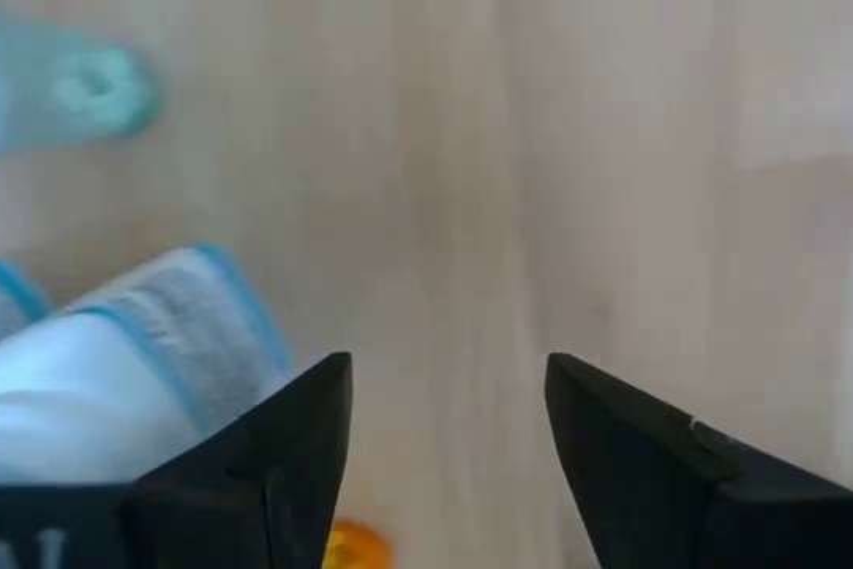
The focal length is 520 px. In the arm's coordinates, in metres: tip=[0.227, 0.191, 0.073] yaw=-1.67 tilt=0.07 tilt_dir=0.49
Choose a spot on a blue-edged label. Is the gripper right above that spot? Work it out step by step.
Blue-edged label: pixel (196, 329)
Going straight down, the gripper lands at: (454, 307)
Offset right in the picture: about -0.054 m
Offset up in the picture: about 0.010 m (measured in the arm's xy plane; from this camera angle, the point appears below the landing spot)
Picture right, in the arm's axes = (cos(yaw), sin(yaw)) = (cos(-1.67), sin(-1.67)) = (-0.099, -0.995)
Picture up, in the arm's axes = (-sin(yaw), cos(yaw)) = (0.995, -0.099)
Move = offset right * picture right + offset up * picture up = -0.054 * (-0.099, -0.995) + 0.010 * (0.995, -0.099) = (0.015, 0.053) m
New position = tip + move = (0.227, 0.191) + (0.015, 0.053) = (0.242, 0.244) m
Distance to move = sqrt(0.015^2 + 0.053^2) = 0.055 m
Lined up (within 0.02 m)? 0.055 >= 0.02, so no
